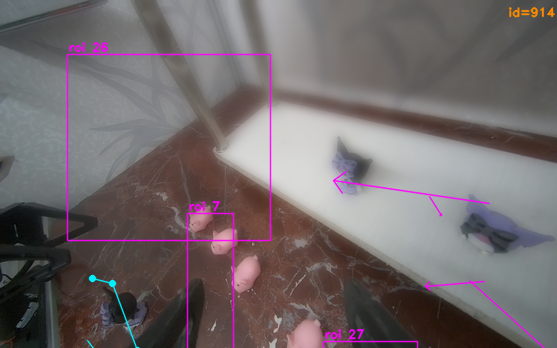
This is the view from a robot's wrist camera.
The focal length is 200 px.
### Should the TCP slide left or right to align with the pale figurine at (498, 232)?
right

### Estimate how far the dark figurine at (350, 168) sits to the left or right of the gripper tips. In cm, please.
right: 9.2 cm

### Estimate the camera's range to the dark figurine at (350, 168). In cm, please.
22.3 cm

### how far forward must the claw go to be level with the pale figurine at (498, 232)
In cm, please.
6.2 cm

